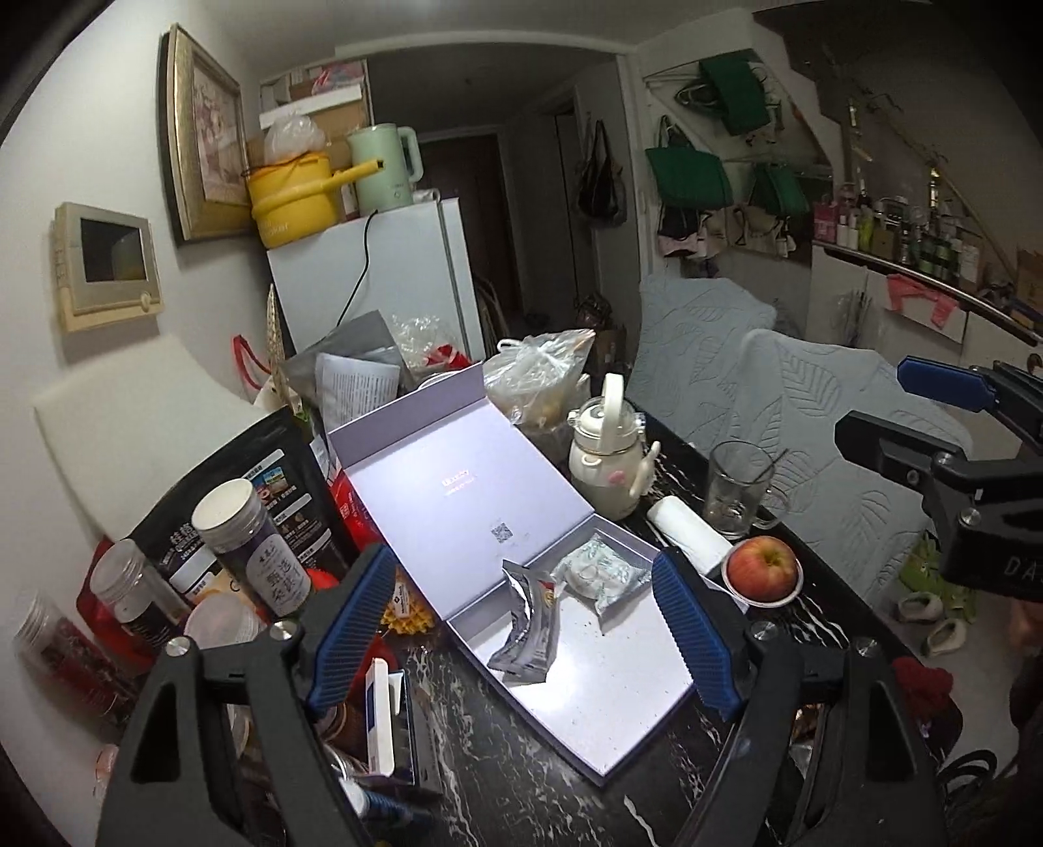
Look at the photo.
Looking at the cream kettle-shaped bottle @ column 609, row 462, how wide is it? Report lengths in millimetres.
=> 106
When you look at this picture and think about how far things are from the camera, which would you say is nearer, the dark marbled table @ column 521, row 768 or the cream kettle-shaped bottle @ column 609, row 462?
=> dark marbled table
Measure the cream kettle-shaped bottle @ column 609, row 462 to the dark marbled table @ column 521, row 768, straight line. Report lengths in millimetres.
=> 349
